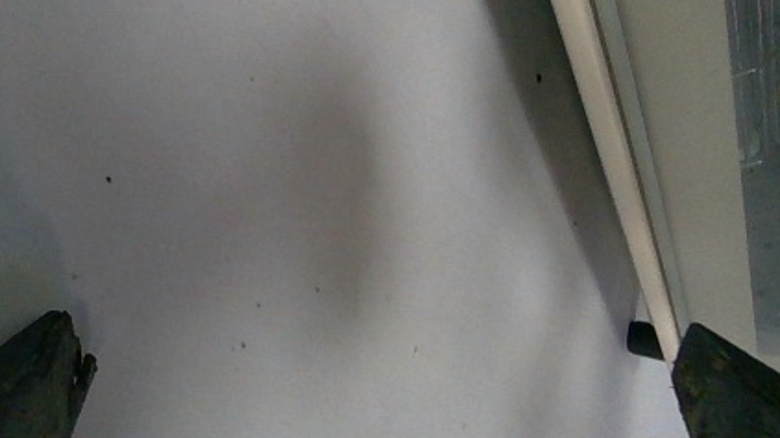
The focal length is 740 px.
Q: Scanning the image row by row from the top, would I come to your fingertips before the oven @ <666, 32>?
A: no
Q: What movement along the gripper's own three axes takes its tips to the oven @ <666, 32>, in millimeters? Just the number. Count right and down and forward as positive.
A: +78, -16, +93
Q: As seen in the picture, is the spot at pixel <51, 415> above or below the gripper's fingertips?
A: below
